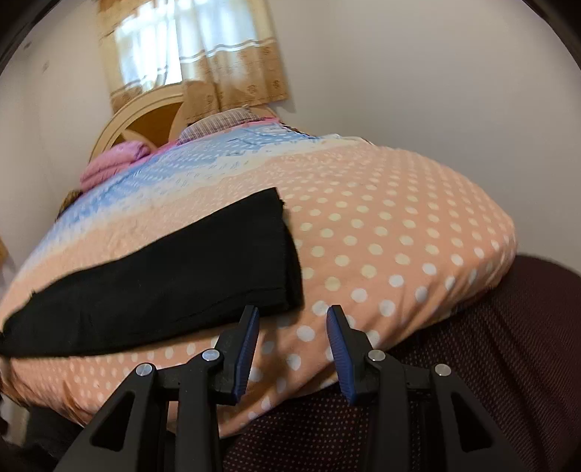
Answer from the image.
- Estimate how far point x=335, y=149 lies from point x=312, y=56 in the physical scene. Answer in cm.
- Approximately 182 cm.
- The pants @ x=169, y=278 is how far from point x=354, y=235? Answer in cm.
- Approximately 16 cm.
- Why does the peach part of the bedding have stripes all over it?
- It has pale polka dots, not stripes.
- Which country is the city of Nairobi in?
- Kenya
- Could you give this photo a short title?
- Bedroom Seen Through a Gripper
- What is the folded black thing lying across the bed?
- A pair of pants
